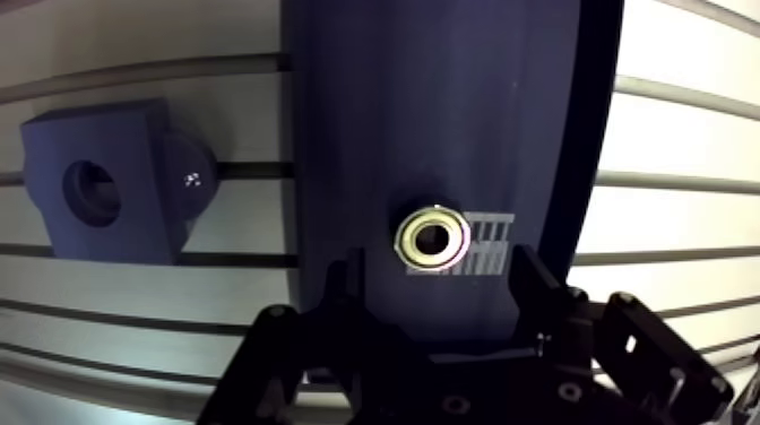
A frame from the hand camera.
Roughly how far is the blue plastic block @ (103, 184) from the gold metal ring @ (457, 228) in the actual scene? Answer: approximately 7.0 in
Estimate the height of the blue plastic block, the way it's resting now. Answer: approximately 1.0 in
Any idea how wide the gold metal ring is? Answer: approximately 1.4 in
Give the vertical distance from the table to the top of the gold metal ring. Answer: approximately 0.7 in
